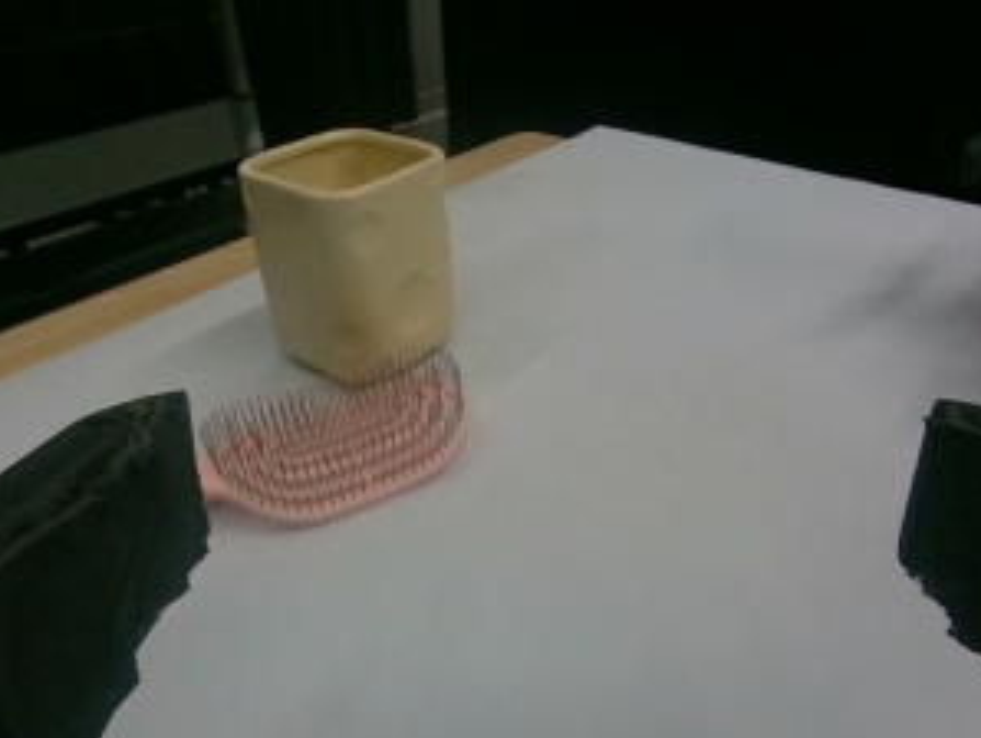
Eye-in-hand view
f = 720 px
The cup stays where it is. Does the pink hairbrush need to move up or down in the image to get there?
=> Up
Is the cup thinner than 23cm in width? Return a boolean.
=> True
Assuming the camera doesn't move, which way should the pink hairbrush be pushed sideways so it sits in the horizontal centre of the image?
=> Right
